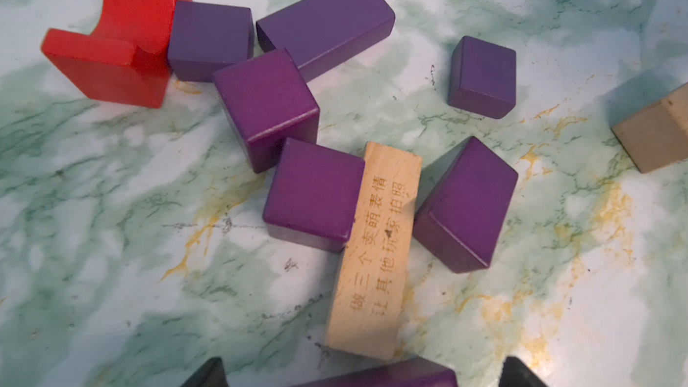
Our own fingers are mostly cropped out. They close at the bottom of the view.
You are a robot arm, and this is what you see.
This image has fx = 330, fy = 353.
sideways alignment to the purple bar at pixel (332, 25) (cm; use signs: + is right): -1.1
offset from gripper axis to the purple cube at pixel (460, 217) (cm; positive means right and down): [4.0, -2.0]
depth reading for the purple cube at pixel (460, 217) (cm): 12.9
